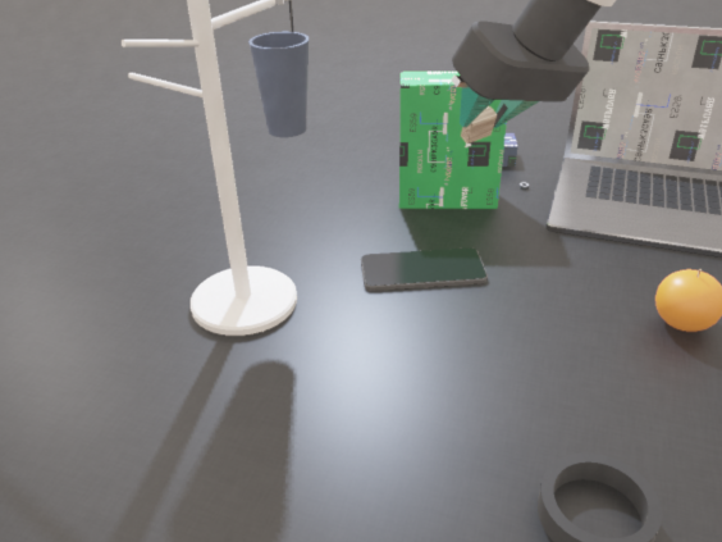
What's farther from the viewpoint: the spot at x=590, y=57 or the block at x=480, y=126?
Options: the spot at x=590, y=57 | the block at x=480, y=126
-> the spot at x=590, y=57
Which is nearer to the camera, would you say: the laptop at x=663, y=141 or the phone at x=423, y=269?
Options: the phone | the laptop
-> the phone
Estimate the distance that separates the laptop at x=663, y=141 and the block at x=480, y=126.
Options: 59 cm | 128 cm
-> 59 cm
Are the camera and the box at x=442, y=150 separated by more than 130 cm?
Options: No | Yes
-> No
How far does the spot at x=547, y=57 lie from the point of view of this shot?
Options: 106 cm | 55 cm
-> 55 cm
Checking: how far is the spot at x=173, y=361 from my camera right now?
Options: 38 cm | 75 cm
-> 75 cm
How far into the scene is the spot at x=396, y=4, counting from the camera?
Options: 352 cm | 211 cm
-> 211 cm
